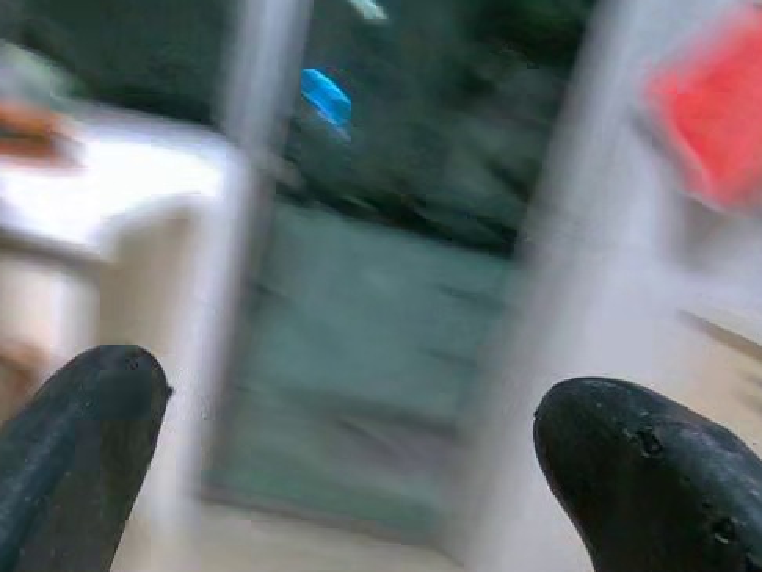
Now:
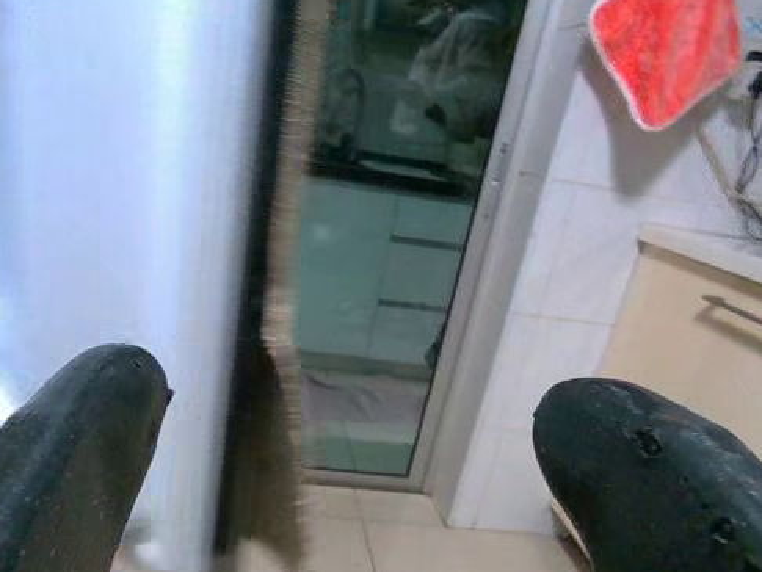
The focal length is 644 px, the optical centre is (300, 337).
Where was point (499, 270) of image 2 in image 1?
[543, 332]
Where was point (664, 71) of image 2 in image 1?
[734, 147]
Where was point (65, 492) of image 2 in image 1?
on the gripper
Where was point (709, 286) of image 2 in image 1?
[759, 367]
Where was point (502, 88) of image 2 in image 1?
[564, 149]
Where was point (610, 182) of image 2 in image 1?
[667, 254]
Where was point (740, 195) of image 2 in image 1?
out of view
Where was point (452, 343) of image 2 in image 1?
[489, 402]
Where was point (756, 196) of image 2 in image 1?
out of view
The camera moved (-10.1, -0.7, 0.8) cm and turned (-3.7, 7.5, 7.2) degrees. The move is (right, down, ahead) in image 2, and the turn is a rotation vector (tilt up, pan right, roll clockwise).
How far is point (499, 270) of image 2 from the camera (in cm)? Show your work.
Match in image 1: (543, 332)
Lens distortion: small
With the camera's turn undone = (543, 332) rotated by (3.7, -7.5, -7.2) degrees = (447, 267)
Parallax in x = 447 - 499 = -52 px
Pixels from centre = 447 - 300 = 147 px
Depth = (focal length · move right - pixels from centre · move ahead) / parallax = (644 · (-10.1) - 147 · 0.8) / (-52) = (-6504.4 - 117.6) / (-52) = -6622 / (-52) = 127.3 cm
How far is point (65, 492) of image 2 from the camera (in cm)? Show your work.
Match in image 1: it moves with the camera, so can't triangulate
Depth ≈ 6.7 cm
